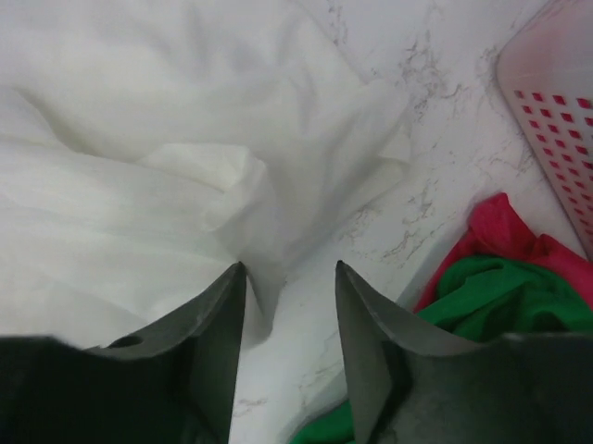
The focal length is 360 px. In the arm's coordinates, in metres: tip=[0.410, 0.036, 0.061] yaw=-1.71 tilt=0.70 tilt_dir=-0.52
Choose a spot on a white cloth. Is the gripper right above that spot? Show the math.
White cloth: at (145, 106)
Where the gripper would land: (283, 265)
Error right in the image ≈ -0.053 m
Error up in the image ≈ 0.068 m
Image right, in the arm's axes = (cos(yaw), sin(yaw)) = (cos(-1.71), sin(-1.71)) = (-0.139, -0.990)
Image up, in the arm's axes = (-sin(yaw), cos(yaw)) = (0.990, -0.139)
Move = error right × image right + error up × image up = -0.053 × (-0.139, -0.990) + 0.068 × (0.990, -0.139) = (0.075, 0.043) m
New position = tip + move = (0.410, 0.036) + (0.075, 0.043) = (0.485, 0.079) m
Distance to move = √(0.075² + 0.043²) = 0.086 m
Lined up (within 0.02 m)? 0.086 ≥ 0.02, so no
